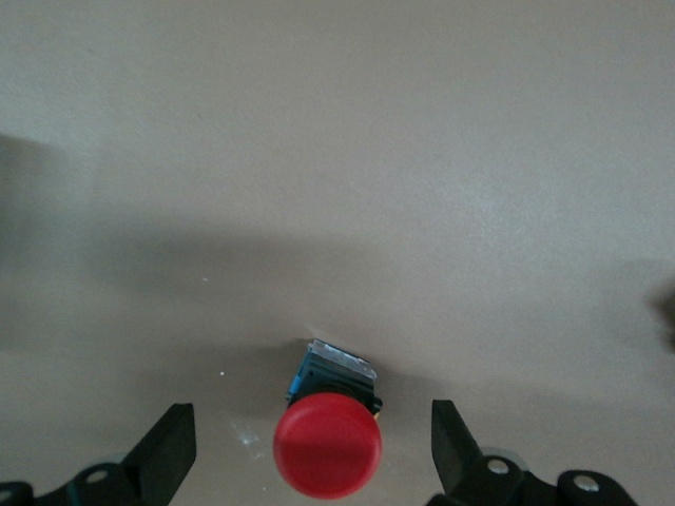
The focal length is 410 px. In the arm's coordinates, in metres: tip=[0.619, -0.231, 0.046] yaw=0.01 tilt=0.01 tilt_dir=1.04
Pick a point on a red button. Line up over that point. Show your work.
Red button: pixel (327, 438)
Where the gripper would land: (315, 412)
Error right in the picture ≈ 0.005 m
Error up in the picture ≈ -0.006 m
Picture right, in the arm's axes = (cos(yaw), sin(yaw)) = (cos(0.01), sin(0.01)) = (1.000, 0.010)
Picture up, in the arm's axes = (-sin(yaw), cos(yaw)) = (-0.010, 1.000)
Move = error right · picture right + error up · picture up = 0.005 · (1.000, 0.010) + (-0.006) · (-0.010, 1.000) = (0.005, -0.006) m
New position = tip + move = (0.619, -0.231) + (0.005, -0.006) = (0.624, -0.237) m
Distance to move = √(0.005² + (-0.006)²) = 0.008 m
Lined up already (within 0.02 m)? 0.008 < 0.02, so yes
